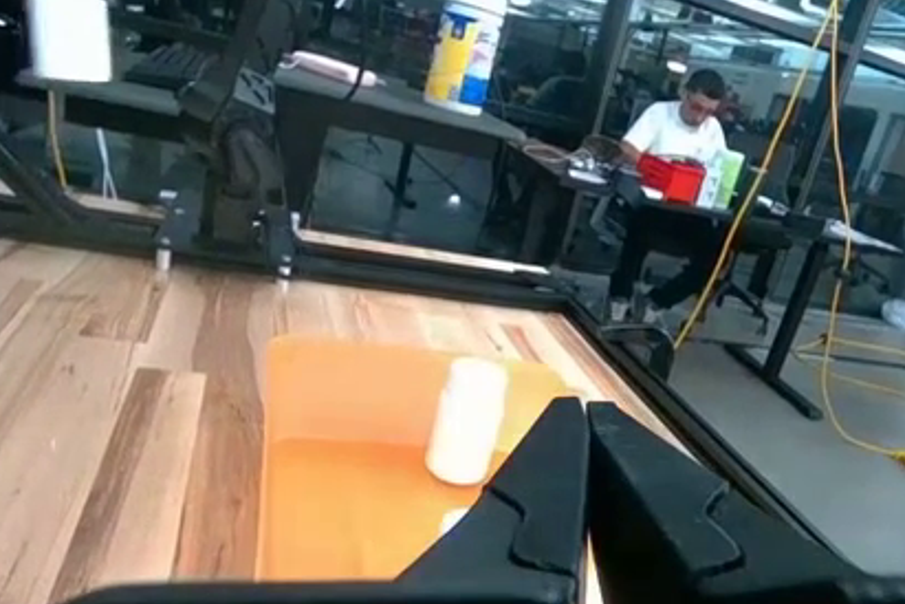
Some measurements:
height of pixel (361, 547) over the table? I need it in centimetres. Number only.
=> 0.0
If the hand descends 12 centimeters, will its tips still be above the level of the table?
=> Yes
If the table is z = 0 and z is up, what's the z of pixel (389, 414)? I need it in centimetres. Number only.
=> 2.1
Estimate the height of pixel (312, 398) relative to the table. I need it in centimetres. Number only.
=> 2.7
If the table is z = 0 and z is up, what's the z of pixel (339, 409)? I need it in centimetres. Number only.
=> 2.2
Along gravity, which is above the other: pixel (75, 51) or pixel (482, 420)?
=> pixel (75, 51)
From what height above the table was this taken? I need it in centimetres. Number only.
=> 25.4
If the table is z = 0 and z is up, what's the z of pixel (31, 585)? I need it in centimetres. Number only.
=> 0.0
